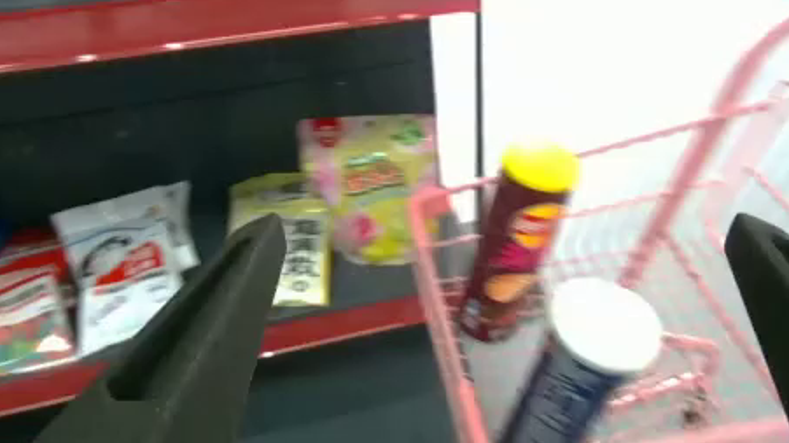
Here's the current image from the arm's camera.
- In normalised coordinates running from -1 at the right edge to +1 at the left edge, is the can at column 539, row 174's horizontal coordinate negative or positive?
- Negative
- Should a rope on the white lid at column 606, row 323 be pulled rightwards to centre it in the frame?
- No
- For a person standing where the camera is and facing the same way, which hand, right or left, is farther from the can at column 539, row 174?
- Left
